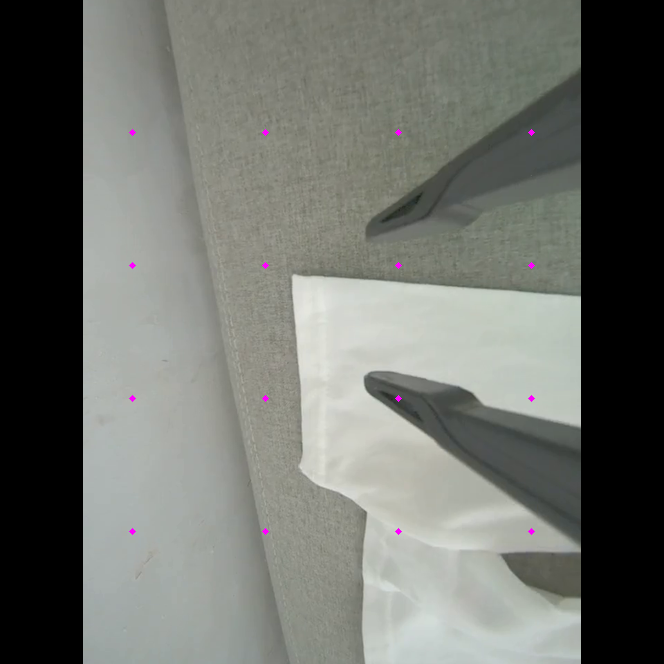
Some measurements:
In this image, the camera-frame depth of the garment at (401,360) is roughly 0.160 meters.
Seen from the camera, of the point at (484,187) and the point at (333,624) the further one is the point at (333,624).
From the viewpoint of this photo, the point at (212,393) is 0.297 meters away.
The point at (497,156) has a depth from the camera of 0.061 meters.
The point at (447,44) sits 0.119 meters from the camera.
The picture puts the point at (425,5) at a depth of 0.117 meters.
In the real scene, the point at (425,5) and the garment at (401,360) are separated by 0.143 meters, point to point.
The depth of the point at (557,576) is 0.169 meters.
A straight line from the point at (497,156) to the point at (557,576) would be 0.203 meters long.
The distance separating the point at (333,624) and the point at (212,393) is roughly 0.191 meters.
